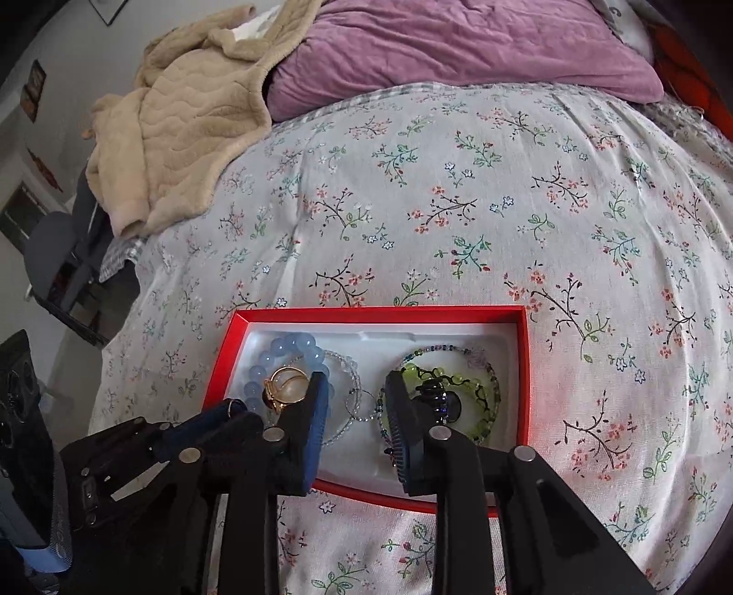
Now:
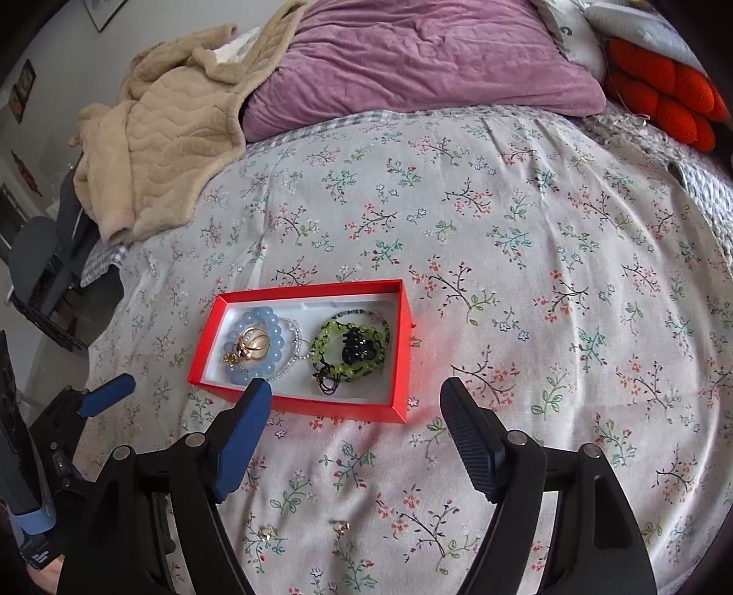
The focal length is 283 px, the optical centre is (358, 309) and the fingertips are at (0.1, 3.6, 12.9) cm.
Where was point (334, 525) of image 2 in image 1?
out of view
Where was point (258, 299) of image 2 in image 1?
[293, 320]
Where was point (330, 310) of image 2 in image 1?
[404, 344]
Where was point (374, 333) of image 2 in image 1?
[479, 389]
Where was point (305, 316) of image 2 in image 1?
[365, 352]
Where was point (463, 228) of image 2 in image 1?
[563, 225]
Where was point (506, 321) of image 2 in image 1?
[623, 357]
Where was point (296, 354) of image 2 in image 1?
[354, 412]
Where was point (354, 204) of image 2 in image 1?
[418, 186]
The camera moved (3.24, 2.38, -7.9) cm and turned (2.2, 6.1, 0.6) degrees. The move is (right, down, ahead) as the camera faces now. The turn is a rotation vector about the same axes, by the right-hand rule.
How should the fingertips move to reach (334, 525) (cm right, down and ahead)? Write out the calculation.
Same point in image 1: out of view, so can't triangulate
Depth by eye ≈ 16.6 cm
Right of the camera ≈ -1.8 cm
Down from the camera ≈ 16.2 cm
Offset = (right, down, depth) − fingertips = (-1.8, 16.2, 16.6) − (0.1, 3.6, 12.9) = (-1.9, 12.6, 3.7) cm
If I closed now, would that point be between the fingertips? no
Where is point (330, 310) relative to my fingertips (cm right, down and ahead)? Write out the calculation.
Same point in image 1: (404, 344)
Lens distortion: small
With the camera's turn undone = (404, 344) rotated by (-2.2, -6.1, -0.6) degrees = (374, 354)
Shift in x = 374 − 330 = 44 px
Pixels from centre = 374 − 358 = 16 px
Depth = (focal length × move right − pixels from centre × move ahead) ÷ shift = (283 × 3.24 − 16 × (-7.9)) ÷ 44 = (916.92 − (-126.4)) ÷ 44 = 1043.32 ÷ 44 = 23.7 cm
Right of the camera = (x − centre x) × depth ÷ focal length = (330 − 358) × 23.7 ÷ 283 = -2.3 cm
Down from the camera = (y − centre y) × depth ÷ focal length = (310 − 309) × 23.7 ÷ 283 = 0.1 cm
Offset = (right, down, depth) − fingertips = (-2.3, 0.1, 23.7) − (0.1, 3.6, 12.9) = (-2.4, -3.5, 10.8) cm
If I closed now, would that point be between the fingertips? no
